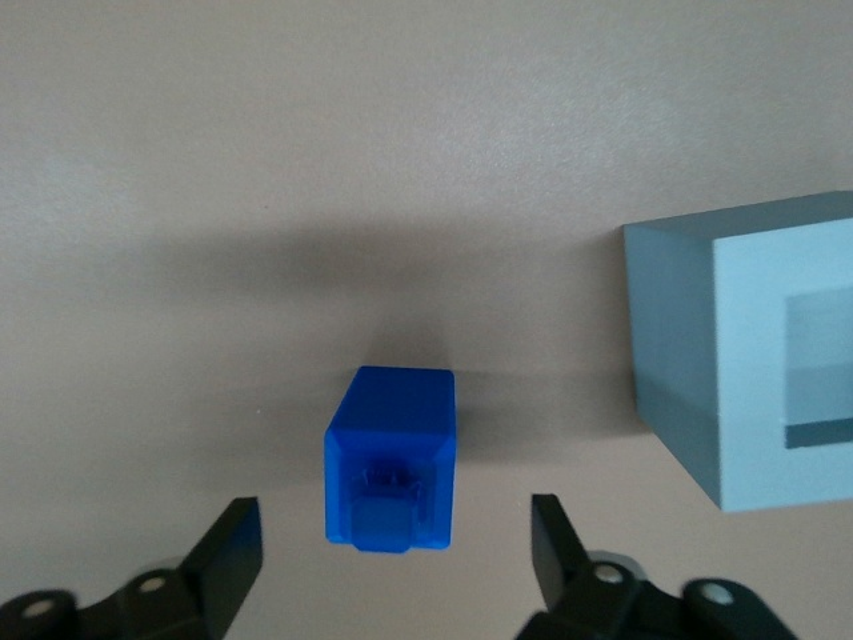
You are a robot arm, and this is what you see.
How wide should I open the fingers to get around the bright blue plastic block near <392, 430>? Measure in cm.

About 4.5 cm.

